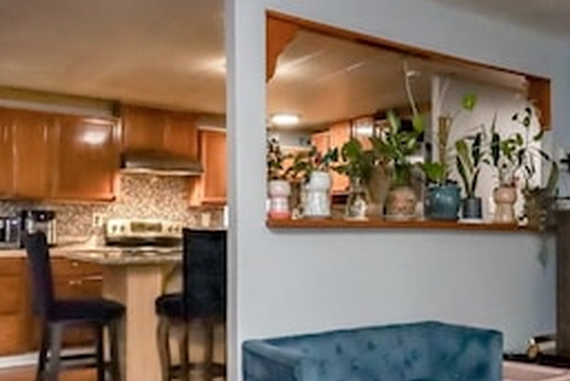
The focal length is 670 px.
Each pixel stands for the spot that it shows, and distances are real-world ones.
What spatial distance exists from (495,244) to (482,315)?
434 mm

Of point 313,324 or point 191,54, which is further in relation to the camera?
point 191,54

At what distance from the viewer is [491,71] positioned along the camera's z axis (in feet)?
13.5

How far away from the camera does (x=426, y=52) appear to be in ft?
12.1

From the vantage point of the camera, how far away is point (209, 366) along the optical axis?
15.2 feet

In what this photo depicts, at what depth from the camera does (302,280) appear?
3.18m

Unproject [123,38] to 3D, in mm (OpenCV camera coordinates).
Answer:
(-1021, -977, 4729)

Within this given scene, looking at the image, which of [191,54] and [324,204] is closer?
[324,204]

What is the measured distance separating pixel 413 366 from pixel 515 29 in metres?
2.18

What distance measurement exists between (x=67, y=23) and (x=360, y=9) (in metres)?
1.95

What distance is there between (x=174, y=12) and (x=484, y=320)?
2547mm

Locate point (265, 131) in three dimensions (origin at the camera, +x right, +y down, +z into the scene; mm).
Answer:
(-71, -254, 3078)

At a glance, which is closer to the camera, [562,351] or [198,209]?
[562,351]

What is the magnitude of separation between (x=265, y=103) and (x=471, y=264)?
1.55 m

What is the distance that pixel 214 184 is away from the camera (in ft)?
23.9

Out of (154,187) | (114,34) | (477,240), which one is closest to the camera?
(477,240)

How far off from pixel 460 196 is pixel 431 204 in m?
0.19

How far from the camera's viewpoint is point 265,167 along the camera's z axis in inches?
122

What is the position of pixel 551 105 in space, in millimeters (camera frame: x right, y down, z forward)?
(1724, -551, 4197)

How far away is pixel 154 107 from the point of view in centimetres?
698

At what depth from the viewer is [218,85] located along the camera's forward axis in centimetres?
594

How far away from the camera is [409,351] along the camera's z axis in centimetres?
324

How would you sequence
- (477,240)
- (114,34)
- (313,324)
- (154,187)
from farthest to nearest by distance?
(154,187)
(114,34)
(477,240)
(313,324)
